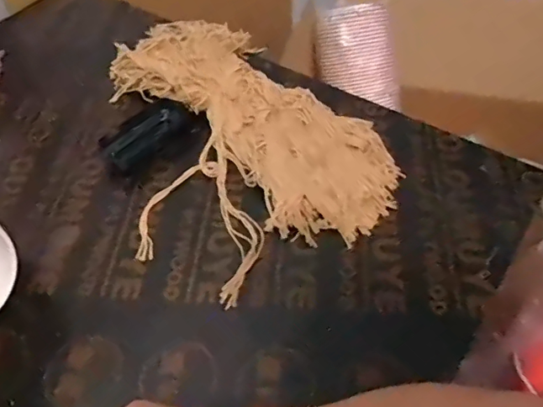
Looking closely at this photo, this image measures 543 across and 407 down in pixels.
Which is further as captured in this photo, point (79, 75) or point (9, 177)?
point (79, 75)

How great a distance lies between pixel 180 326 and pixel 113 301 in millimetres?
69

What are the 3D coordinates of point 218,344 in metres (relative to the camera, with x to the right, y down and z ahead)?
(-0.047, 0.124, 0.443)

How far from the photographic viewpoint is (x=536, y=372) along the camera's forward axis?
747 millimetres

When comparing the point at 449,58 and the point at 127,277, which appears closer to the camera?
the point at 127,277

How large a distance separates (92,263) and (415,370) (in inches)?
12.41

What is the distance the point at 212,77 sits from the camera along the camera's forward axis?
1.999 feet

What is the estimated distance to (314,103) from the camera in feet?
1.895

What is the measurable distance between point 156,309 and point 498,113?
3.729ft

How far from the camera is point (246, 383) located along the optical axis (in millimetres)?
423

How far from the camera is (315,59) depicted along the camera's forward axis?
1.113 metres

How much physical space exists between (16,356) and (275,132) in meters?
0.329

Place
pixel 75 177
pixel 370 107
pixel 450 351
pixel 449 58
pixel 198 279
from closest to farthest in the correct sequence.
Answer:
pixel 450 351, pixel 198 279, pixel 75 177, pixel 370 107, pixel 449 58

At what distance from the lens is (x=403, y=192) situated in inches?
21.19

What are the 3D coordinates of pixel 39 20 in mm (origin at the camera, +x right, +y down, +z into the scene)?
(-361, -285, 787)

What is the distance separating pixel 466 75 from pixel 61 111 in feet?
3.232

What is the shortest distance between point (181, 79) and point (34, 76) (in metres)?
0.239

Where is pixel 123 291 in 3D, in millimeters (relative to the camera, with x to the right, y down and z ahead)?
(-140, 83, 475)

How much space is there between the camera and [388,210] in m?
0.526

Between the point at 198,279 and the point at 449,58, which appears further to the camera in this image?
the point at 449,58

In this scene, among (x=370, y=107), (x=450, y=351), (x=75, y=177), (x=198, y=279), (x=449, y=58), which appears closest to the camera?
(x=450, y=351)

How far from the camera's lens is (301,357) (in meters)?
0.433

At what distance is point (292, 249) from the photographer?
0.500 meters
